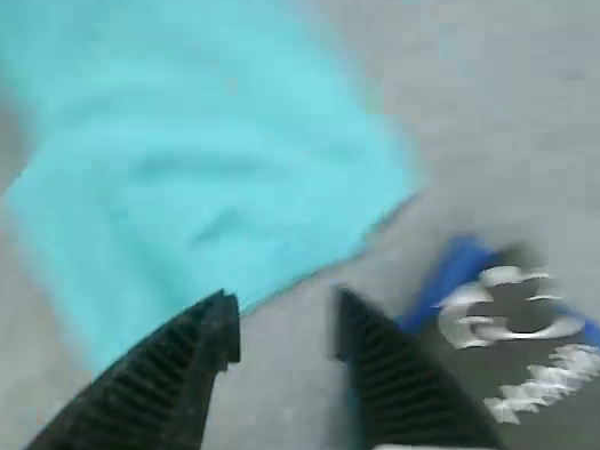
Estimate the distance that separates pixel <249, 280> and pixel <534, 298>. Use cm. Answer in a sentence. Taking depth into account, pixel <249, 280> and pixel <534, 298> are 17.0 cm apart.
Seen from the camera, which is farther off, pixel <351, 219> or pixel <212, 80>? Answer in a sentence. Of the two, pixel <351, 219> and pixel <212, 80>, the farther is pixel <351, 219>.
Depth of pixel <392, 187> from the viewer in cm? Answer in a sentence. The camera is separated from pixel <392, 187> by 31.2 cm.
